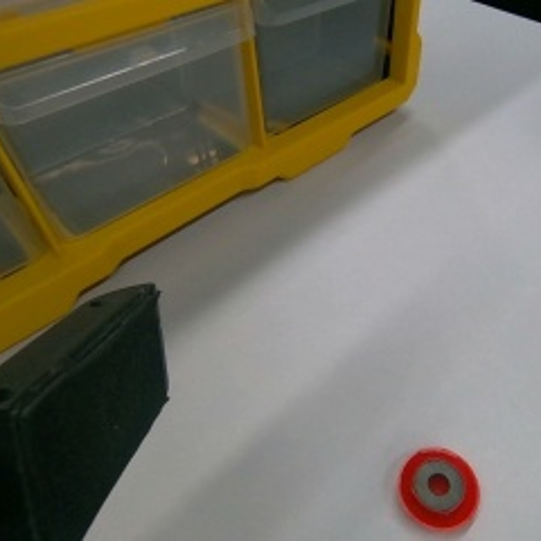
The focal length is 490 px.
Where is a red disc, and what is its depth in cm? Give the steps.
Pixel: (438, 490)
Edge pixels: (400, 489), (479, 489)
Size in pixels = 479 − 400 = 79 px
Physical size ≈ 2.8 cm
Distance = focal length × physical size ÷ size in pixels = 490 × 2.8 ÷ 79 = 17.4 cm
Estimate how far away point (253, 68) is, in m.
0.249
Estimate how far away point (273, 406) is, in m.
0.202
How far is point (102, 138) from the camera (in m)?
0.214
